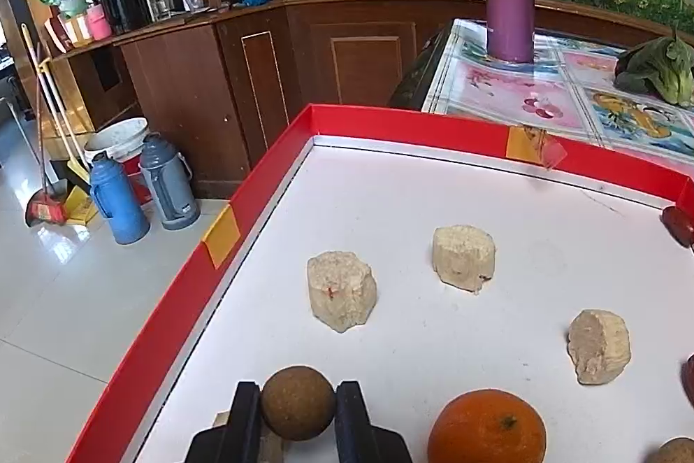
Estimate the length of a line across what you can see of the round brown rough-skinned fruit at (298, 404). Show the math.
True size ≈ 2.0 cm
Edges: (298, 366), (298, 440)
Apparent size = 440 − 366 = 74 px
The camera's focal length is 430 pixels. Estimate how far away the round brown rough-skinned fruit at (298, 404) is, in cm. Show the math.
Distance from the camera = focal length × true size ÷ apparent size = 430 × 2.0 ÷ 74 = 11.6 cm
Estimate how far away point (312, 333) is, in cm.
16.5
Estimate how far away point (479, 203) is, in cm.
21.3
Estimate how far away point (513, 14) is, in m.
0.386
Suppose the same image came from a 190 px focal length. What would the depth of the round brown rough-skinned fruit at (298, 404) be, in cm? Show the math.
Distance from the camera = focal length × true size ÷ apparent size = 190 × 2.0 ÷ 74 = 5.1 cm
